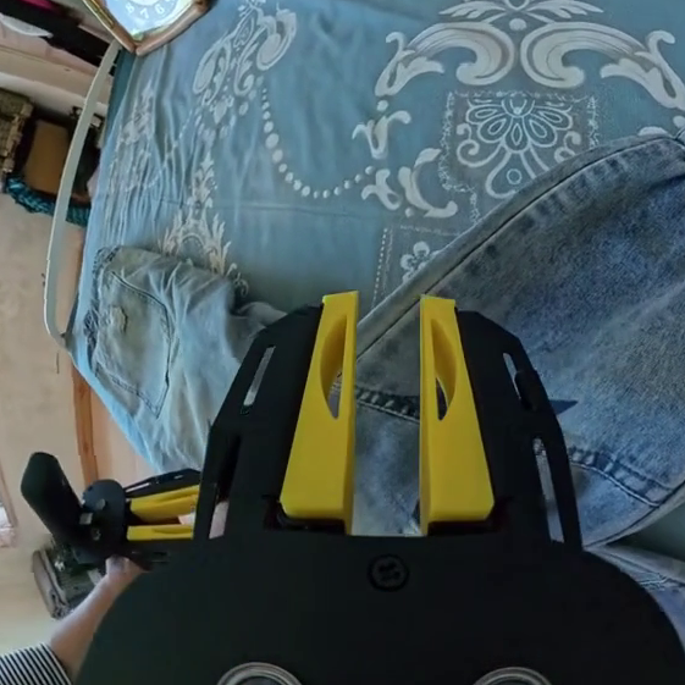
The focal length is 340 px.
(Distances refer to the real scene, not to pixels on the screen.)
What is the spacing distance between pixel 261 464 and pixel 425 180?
0.803ft

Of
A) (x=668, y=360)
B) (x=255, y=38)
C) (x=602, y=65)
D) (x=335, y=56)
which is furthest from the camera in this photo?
(x=255, y=38)

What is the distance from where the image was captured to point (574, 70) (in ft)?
0.525

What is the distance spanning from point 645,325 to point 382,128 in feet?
0.842

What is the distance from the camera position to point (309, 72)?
1.021 feet

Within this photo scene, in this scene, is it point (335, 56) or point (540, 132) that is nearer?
point (540, 132)

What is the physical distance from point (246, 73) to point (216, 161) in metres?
0.135

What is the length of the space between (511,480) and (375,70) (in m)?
0.350

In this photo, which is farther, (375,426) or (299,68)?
(299,68)

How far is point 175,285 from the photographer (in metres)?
0.379

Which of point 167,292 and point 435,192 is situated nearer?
point 435,192

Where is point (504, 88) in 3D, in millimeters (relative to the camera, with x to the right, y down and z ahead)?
(119, -194, 195)

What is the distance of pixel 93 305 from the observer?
55.6 centimetres

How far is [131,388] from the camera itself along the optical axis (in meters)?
0.547

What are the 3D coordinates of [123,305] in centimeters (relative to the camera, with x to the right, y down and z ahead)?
(-34.1, -4.9, 47.7)

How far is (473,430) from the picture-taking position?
0.073m

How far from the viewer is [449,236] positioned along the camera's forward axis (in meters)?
0.235

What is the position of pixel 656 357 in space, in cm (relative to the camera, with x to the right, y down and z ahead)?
(15.4, 1.2, 12.4)

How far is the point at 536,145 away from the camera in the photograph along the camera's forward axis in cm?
18.9

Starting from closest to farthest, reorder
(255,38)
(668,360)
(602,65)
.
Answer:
(668,360) < (602,65) < (255,38)

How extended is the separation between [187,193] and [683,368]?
58.2cm

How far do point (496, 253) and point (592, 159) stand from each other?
3.54 inches

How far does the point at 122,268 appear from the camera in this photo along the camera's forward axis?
1.593 feet
